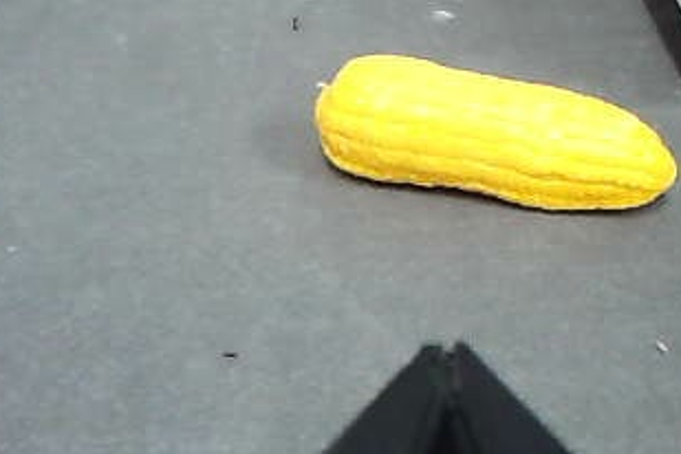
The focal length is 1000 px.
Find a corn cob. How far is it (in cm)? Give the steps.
Pixel: (492, 133)
Edge pixels: (314, 106), (679, 167)
Size in the image = √((679 − 314)² + (167 − 106)²) = 370 px
Actual size ≈ 13.7 cm
Distance = focal length × actual size / size in the image = 1000 × 13.7 / 370 = 37.0 cm
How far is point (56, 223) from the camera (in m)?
0.357
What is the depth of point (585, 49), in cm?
48.9
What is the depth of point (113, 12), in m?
0.510
